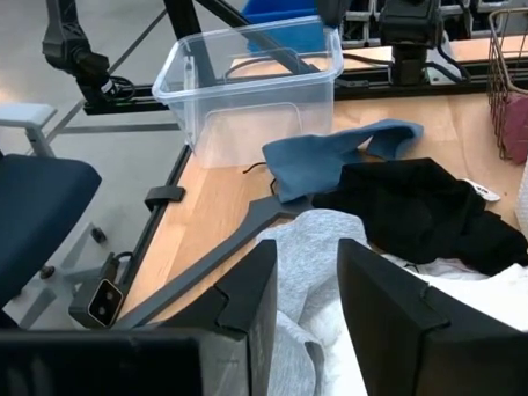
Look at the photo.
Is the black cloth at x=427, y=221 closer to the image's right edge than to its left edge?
yes

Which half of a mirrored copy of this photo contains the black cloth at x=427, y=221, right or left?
left

